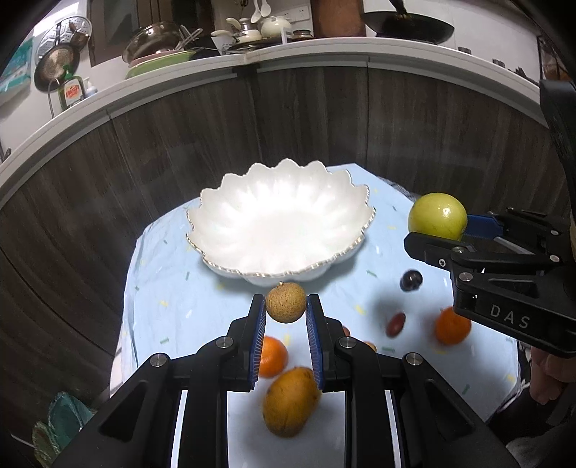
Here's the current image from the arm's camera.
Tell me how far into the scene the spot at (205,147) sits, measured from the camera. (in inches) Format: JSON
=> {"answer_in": 21.8}
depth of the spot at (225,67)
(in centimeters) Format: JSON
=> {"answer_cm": 45.8}
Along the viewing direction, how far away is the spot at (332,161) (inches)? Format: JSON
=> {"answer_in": 23.3}
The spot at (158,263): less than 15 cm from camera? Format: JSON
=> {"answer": false}
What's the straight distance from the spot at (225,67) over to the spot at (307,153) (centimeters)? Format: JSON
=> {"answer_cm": 36.6}
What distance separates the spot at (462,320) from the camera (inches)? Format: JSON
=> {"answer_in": 6.9}
